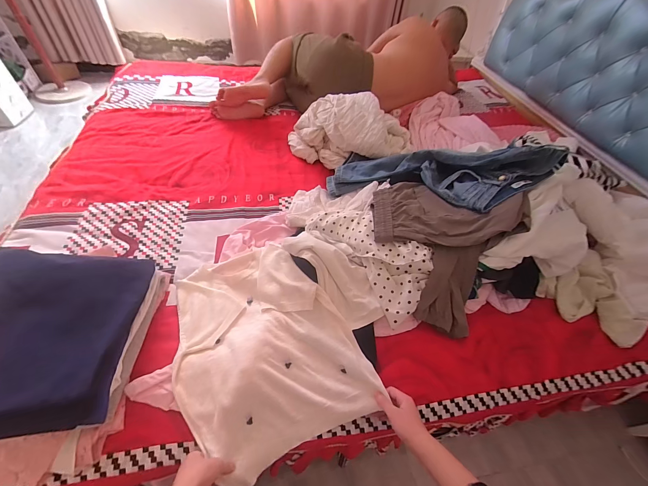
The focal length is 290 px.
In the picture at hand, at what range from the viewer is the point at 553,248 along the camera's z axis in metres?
0.740

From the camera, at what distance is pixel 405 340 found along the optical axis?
0.697 m

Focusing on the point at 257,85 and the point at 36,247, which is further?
the point at 257,85

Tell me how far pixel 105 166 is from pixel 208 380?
2.858 feet

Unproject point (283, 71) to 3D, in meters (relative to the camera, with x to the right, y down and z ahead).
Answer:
(-0.194, -0.830, 1.383)

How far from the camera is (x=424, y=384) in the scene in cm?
66.5

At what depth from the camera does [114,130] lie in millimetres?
1172

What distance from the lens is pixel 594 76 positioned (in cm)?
129.8

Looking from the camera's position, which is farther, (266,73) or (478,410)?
(266,73)

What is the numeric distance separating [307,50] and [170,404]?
4.614 feet

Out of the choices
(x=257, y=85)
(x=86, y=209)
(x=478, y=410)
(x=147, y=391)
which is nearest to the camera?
(x=147, y=391)

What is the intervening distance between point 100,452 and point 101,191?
2.476ft

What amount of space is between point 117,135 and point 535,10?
214.9 cm

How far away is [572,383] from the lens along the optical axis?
705 mm

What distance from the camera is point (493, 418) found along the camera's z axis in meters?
0.792

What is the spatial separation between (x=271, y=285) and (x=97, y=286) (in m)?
0.366

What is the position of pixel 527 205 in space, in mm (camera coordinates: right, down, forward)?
(543, -100, 765)

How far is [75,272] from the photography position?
23.99 inches

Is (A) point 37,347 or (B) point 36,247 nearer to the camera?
(A) point 37,347

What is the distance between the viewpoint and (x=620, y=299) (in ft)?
2.507

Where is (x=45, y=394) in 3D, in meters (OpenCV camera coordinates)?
(-0.452, 0.246, 0.463)

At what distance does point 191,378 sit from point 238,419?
12.8cm

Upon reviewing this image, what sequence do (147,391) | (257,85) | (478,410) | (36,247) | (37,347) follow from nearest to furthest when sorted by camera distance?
(37,347)
(147,391)
(478,410)
(36,247)
(257,85)
